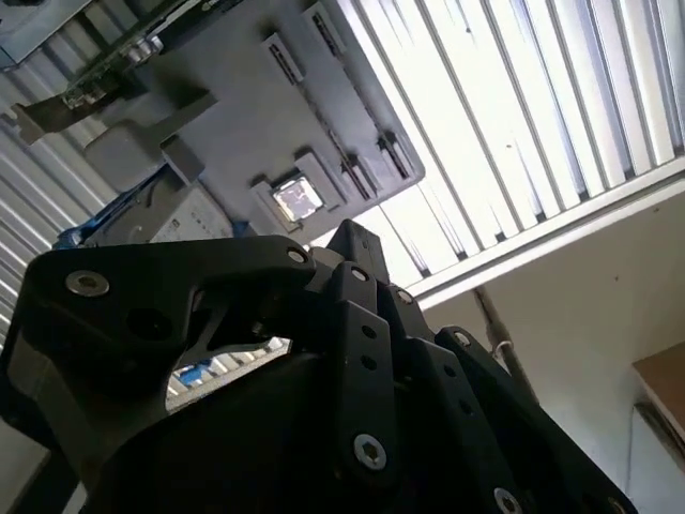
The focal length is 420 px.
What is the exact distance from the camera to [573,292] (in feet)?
3.390

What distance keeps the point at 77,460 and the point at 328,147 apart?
31.3cm

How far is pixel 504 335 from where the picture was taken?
1.914 ft

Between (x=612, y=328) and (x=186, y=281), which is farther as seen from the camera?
(x=612, y=328)

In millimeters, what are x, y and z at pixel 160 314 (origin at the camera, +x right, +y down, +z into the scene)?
(-32, 10, 74)

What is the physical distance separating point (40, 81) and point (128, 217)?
0.542ft

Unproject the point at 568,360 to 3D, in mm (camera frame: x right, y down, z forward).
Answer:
(614, 281, 1135)

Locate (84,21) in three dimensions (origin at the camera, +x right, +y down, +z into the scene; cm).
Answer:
(-19.1, -17.4, 31.1)

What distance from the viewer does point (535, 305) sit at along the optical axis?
1.046m

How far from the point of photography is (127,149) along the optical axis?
8.46 inches

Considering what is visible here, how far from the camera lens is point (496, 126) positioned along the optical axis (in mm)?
349

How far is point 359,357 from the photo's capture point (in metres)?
0.082

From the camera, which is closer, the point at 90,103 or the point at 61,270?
the point at 61,270

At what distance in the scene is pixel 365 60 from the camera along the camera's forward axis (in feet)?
1.037

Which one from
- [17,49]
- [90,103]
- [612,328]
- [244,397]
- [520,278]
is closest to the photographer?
[244,397]

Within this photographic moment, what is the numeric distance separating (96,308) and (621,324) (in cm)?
127.3

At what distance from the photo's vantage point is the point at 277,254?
0.107 metres

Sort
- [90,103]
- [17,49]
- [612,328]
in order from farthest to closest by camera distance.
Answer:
[612,328]
[17,49]
[90,103]

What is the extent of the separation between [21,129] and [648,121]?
1.456 ft

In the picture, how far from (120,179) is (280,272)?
0.164m

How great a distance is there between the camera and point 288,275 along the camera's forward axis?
105 mm

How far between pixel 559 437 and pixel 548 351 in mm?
1167
